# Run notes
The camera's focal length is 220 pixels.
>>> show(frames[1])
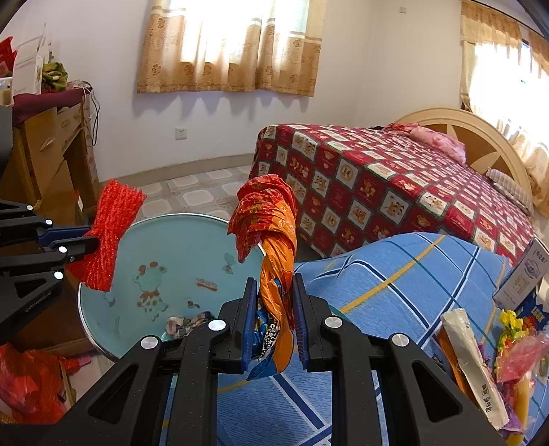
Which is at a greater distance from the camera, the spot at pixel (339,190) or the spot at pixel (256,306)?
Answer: spot at pixel (339,190)
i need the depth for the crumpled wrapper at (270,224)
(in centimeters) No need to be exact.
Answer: 12
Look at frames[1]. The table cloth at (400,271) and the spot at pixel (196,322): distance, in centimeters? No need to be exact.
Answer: 34
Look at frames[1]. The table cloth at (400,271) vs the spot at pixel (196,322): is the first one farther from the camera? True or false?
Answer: false
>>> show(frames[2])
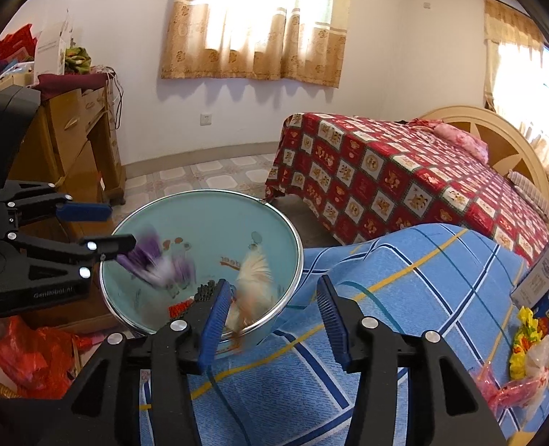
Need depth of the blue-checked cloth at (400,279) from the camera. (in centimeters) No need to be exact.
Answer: 20
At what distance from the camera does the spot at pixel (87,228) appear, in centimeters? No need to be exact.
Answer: 48
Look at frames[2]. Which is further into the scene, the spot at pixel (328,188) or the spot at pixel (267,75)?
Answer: spot at pixel (267,75)
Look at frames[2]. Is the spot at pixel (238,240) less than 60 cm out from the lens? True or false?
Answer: true
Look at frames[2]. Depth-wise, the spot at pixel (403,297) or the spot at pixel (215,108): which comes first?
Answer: spot at pixel (403,297)
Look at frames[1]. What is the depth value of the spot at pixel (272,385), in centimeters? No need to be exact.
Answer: 13
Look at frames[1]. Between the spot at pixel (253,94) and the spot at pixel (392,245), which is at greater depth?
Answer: spot at pixel (253,94)
